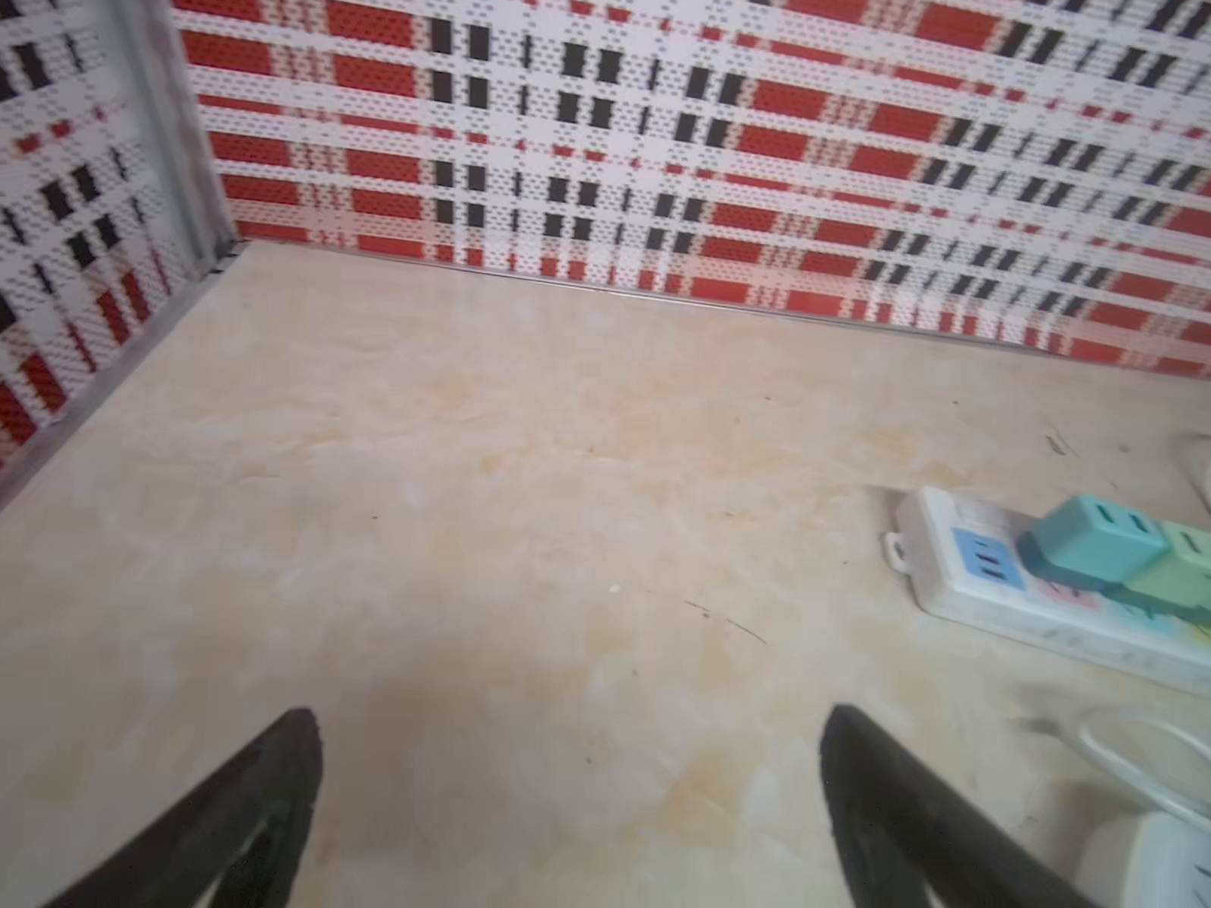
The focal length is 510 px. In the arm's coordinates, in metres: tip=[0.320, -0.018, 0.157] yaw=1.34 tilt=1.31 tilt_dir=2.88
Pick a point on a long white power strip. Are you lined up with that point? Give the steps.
Long white power strip: pixel (951, 544)
Going straight down, the gripper lands at: (514, 905)
Gap right in the picture ~ 0.250 m
Gap up in the picture ~ 0.156 m
Picture right, in the arm's axes = (cos(yaw), sin(yaw)) = (cos(1.34), sin(1.34)) = (0.229, 0.973)
Picture up, in the arm's axes = (-sin(yaw), cos(yaw)) = (-0.973, 0.229)
Move = gap right * picture right + gap up * picture up = 0.250 * (0.229, 0.973) + 0.156 * (-0.973, 0.229) = (-0.095, 0.279) m
New position = tip + move = (0.320, -0.018) + (-0.095, 0.279) = (0.225, 0.261) m
Distance to move = sqrt((-0.095)**2 + 0.279**2) = 0.295 m
Lined up (within 0.02 m)? 0.295 >= 0.02, so no
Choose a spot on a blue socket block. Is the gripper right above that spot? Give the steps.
Blue socket block: pixel (1094, 541)
Going straight down, the gripper lands at: (514, 905)
Gap right in the picture ~ 0.299 m
Gap up in the picture ~ 0.136 m
Picture right, in the arm's axes = (cos(yaw), sin(yaw)) = (cos(1.34), sin(1.34)) = (0.229, 0.973)
Picture up, in the arm's axes = (-sin(yaw), cos(yaw)) = (-0.973, 0.229)
Move = gap right * picture right + gap up * picture up = 0.299 * (0.229, 0.973) + 0.136 * (-0.973, 0.229) = (-0.064, 0.322) m
New position = tip + move = (0.320, -0.018) + (-0.064, 0.322) = (0.256, 0.304) m
Distance to move = sqrt((-0.064)**2 + 0.322**2) = 0.328 m
Lined up (within 0.02 m)? 0.328 >= 0.02, so no
